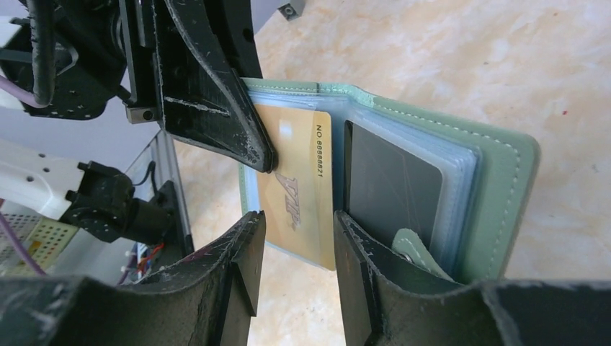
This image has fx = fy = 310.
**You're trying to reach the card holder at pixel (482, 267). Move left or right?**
I'd say right.

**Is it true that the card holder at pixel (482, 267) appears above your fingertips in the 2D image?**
No.

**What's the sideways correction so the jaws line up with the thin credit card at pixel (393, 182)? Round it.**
Close to 4 centimetres to the right.

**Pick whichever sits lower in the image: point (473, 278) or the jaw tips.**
In the image, point (473, 278) appears lower than the jaw tips.

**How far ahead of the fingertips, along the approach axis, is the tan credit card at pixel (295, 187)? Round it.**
About 2 centimetres, forward only.

